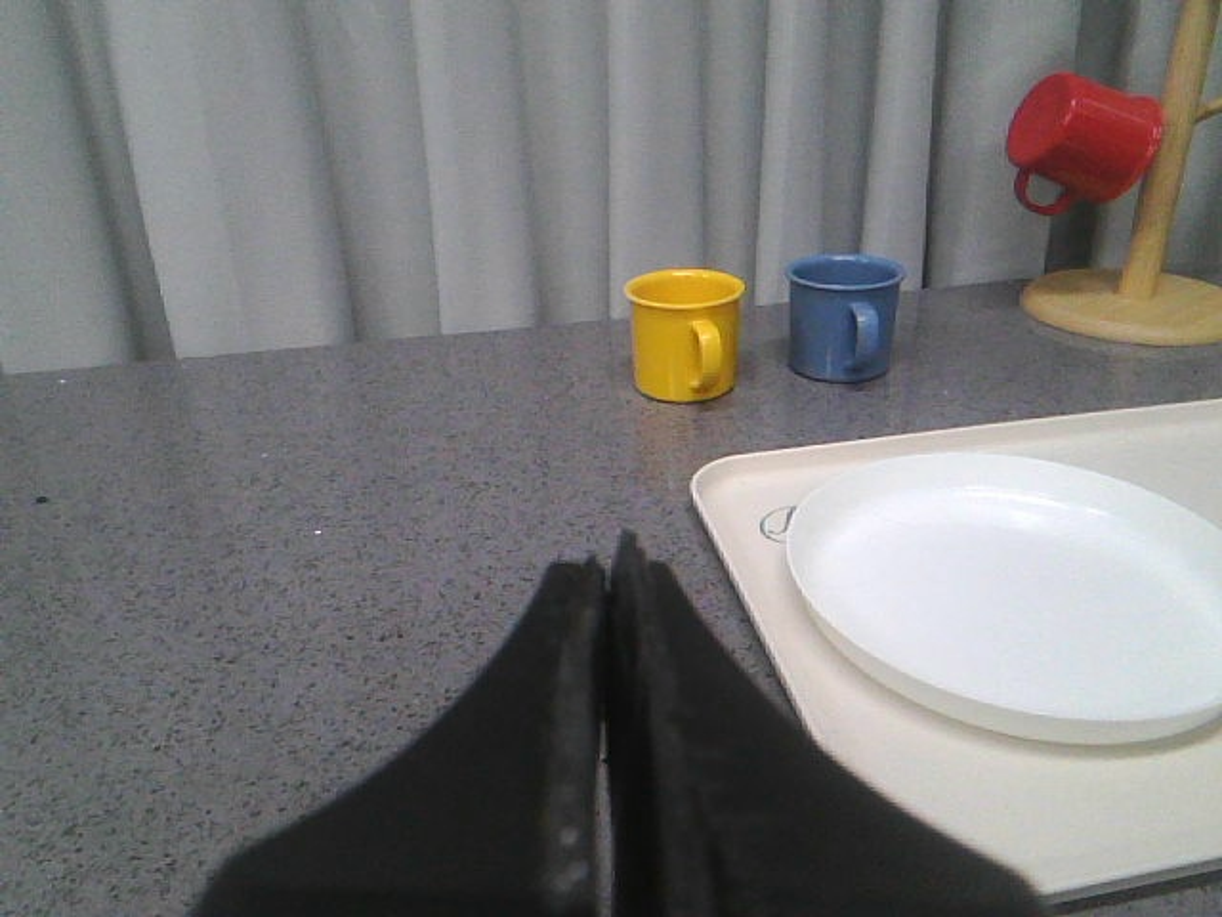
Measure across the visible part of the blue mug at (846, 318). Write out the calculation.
True size ≈ 6.5 cm
Edges: (791, 318), (894, 318)
Size in the image = 894 - 791 = 103 px
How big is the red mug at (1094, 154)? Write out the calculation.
True size ≈ 9.1 cm
Edges: (1011, 129), (1144, 170)
Size in the image = √((1144 - 1011)² + (170 - 129)²) = 139 px
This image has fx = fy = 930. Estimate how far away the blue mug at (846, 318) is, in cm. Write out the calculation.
Depth = focal length · true size / size in the image = 930 · 6.5 / 103 = 58.7 cm
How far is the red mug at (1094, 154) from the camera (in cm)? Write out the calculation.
Depth = focal length · true size / size in the image = 930 · 9.1 / 139 = 60.9 cm
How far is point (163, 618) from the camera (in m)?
0.41
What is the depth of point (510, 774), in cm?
6.8
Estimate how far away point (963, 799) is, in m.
0.30
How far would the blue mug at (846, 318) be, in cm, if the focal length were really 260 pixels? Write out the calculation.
Depth = focal length · true size / size in the image = 260 · 6.5 / 103 = 16.4 cm
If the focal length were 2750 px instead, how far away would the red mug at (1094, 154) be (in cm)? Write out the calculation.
Depth = focal length · true size / size in the image = 2750 · 9.1 / 139 = 180.0 cm
